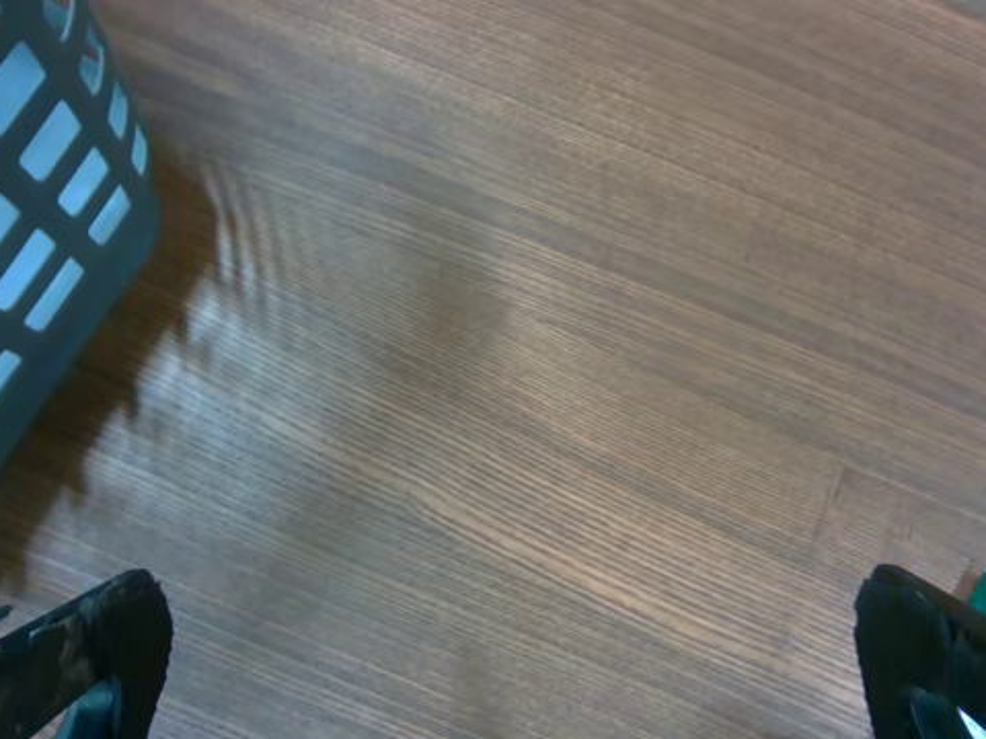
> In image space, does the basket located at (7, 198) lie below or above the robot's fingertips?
Above.
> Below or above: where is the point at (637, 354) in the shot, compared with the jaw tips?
Above.
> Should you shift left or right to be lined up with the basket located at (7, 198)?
Left.
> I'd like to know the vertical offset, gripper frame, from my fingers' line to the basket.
Up 3.4 centimetres.
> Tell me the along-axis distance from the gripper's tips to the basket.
Approx. 11.7 centimetres.
